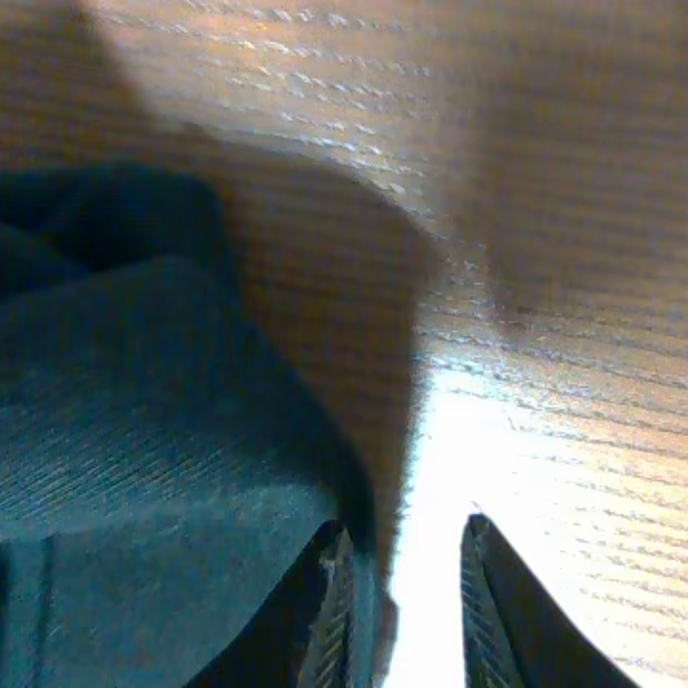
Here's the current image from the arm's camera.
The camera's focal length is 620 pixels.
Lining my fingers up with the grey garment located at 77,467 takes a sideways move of 42 mm to the left.
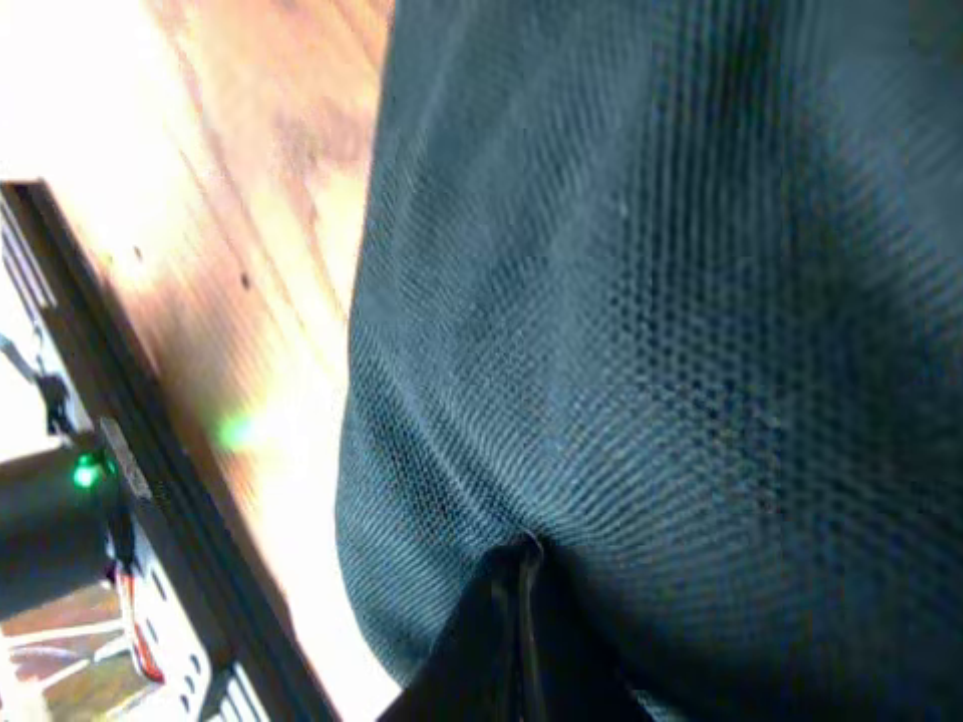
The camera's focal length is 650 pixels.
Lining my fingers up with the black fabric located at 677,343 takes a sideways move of 19 mm to the right.
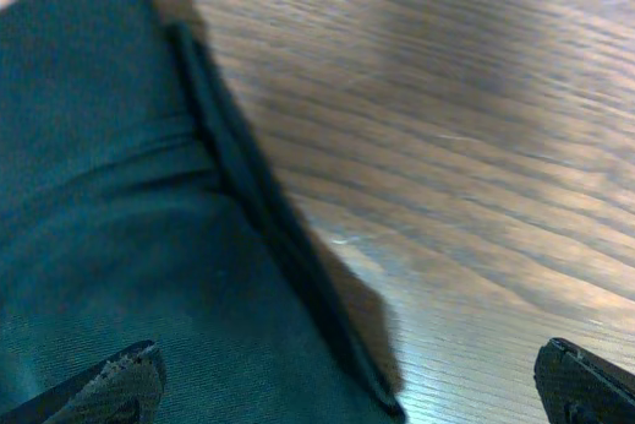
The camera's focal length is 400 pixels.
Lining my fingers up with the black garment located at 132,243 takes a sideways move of 98 mm to the left.
